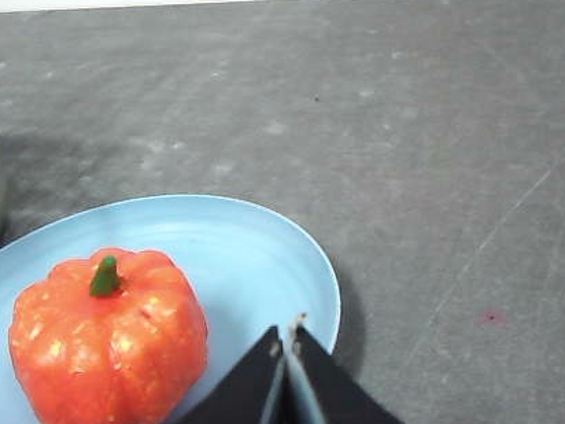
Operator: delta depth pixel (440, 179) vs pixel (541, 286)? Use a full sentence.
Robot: From the camera, pixel (440, 179) is more distant than pixel (541, 286) by 8.6 centimeters.
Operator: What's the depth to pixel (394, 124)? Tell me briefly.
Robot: The distance from the camera to pixel (394, 124) is 45.4 centimeters.
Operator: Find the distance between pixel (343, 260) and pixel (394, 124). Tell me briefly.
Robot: From pixel (343, 260) to pixel (394, 124) it is 15.8 centimeters.
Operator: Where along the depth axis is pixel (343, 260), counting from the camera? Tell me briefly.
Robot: The picture puts pixel (343, 260) at a depth of 33.5 centimeters.
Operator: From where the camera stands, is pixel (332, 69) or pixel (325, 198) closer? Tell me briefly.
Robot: Depth-wise, of pixel (332, 69) and pixel (325, 198), the nearer is pixel (325, 198).
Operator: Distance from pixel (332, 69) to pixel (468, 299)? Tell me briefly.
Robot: Pixel (468, 299) and pixel (332, 69) are 31.0 centimeters apart.
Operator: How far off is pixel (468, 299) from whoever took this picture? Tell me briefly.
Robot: Pixel (468, 299) is at a depth of 29.8 centimeters.
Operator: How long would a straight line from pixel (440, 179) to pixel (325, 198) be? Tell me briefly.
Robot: The 3D distance between pixel (440, 179) and pixel (325, 198) comes to 7.3 centimeters.
